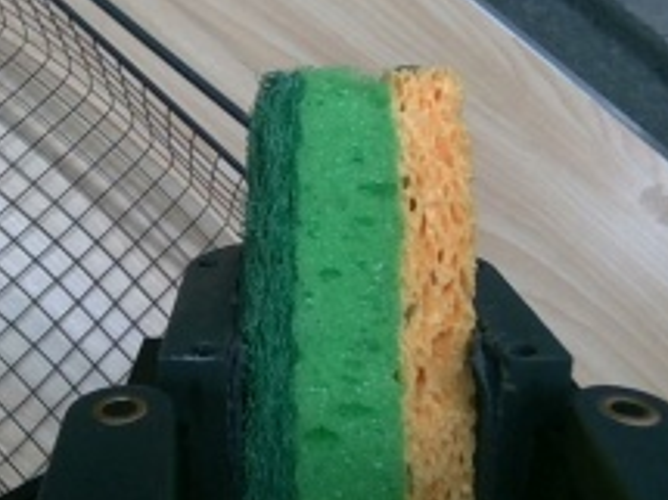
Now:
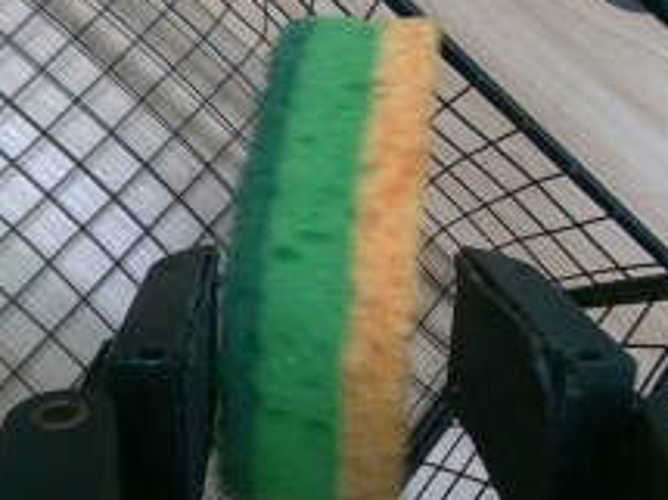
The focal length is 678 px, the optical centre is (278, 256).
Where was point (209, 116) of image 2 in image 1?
[138, 212]
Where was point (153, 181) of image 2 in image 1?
[102, 252]
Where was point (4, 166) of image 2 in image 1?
[8, 242]
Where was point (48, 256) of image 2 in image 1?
[34, 298]
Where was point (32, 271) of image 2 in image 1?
[24, 307]
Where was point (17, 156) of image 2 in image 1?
[16, 236]
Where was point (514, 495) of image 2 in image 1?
on the gripper
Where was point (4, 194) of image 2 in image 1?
[8, 259]
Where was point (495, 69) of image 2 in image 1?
hidden
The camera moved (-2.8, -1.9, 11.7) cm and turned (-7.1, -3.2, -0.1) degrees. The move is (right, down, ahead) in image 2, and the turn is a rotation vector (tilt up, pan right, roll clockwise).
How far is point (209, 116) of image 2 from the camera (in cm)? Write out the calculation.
In image 1: (138, 212)
Lens distortion: small
Without the rotation = (138, 212) rotated by (7.1, 3.2, 0.1) degrees = (175, 127)
Parallax in x = 175 - 209 = -34 px
Pixels from centre = 175 - 278 = -103 px
Depth = (focal length * move right - pixels from centre * move ahead) / parallax = (678 * (-2.8) - (-103) * 11.7) / (-34) = (-1898.4 - (-1205.1)) / (-34) = -693.3 / (-34) = 20.4 cm
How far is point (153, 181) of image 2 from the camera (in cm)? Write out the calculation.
In image 1: (102, 252)
Lens distortion: small
Without the rotation = (102, 252) rotated by (7.1, 3.2, 0.1) degrees = (141, 168)
Parallax in y = 168 - 181 = -13 px
Pixels from centre = 168 - 256 = -88 px
Depth = (focal length * move down - pixels from centre * move ahead) / parallax = (678 * (-1.9) - (-88) * 11.7) / (-13) = (-1288.2 - (-1029.6)) / (-13) = -258.6 / (-13) = 19.9 cm
